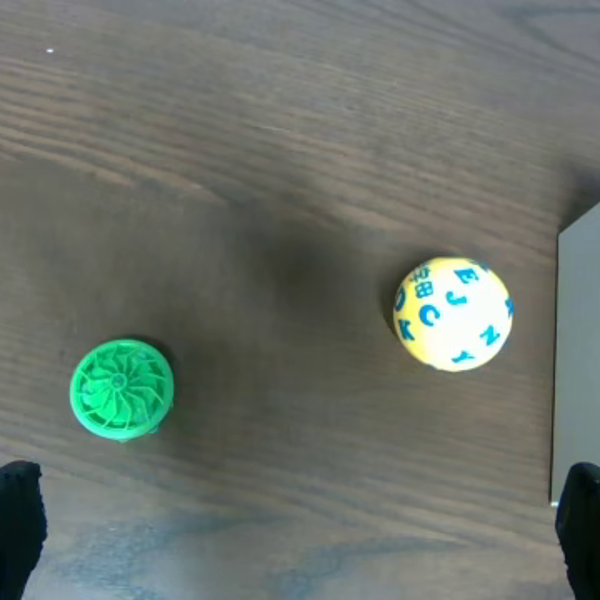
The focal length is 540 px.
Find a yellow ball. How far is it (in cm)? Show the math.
Pixel: (450, 300)
Endpoints: (394, 314), (512, 314)
Apparent span = 512 − 394 = 118 px
Actual span ≈ 6.3 cm
Depth = focal length × actual span / apparent span = 540 × 6.3 / 118 = 28.8 cm
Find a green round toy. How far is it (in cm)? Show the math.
Pixel: (120, 392)
Endpoints: (70, 390), (172, 390)
Apparent span = 172 − 70 = 102 px
Actual span ≈ 5.1 cm
Depth = focal length × actual span / apparent span = 540 × 5.1 / 102 = 27.0 cm
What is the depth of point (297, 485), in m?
0.298
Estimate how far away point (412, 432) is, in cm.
31.9
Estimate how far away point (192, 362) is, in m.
0.313
